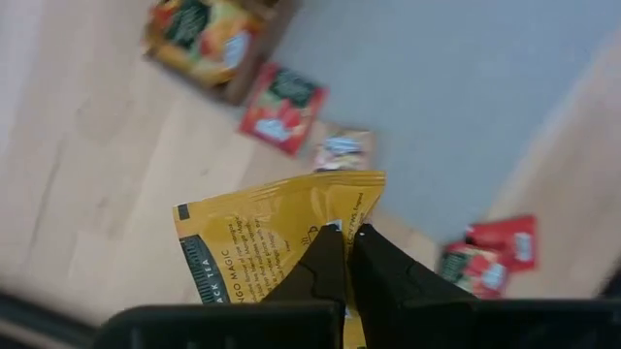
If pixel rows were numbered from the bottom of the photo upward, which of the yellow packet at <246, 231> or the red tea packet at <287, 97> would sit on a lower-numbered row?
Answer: the yellow packet
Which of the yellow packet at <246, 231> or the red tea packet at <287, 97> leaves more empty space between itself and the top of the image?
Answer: the yellow packet
